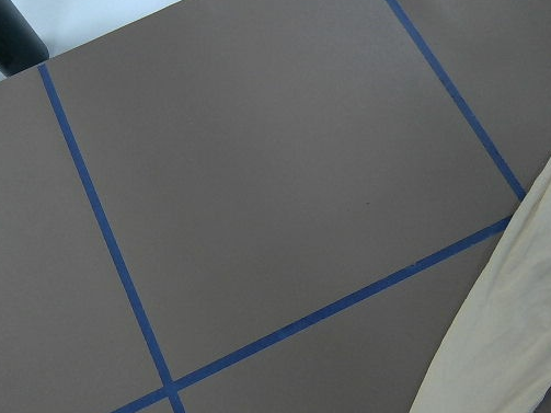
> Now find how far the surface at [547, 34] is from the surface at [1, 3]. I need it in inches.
24.6 inches
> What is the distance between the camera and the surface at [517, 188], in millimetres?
535 millimetres
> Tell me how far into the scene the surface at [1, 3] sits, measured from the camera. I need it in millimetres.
581 millimetres
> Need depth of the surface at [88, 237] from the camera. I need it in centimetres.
52.6 centimetres
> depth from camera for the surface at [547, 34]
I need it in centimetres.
58.7 centimetres
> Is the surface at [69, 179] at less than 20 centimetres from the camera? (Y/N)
N
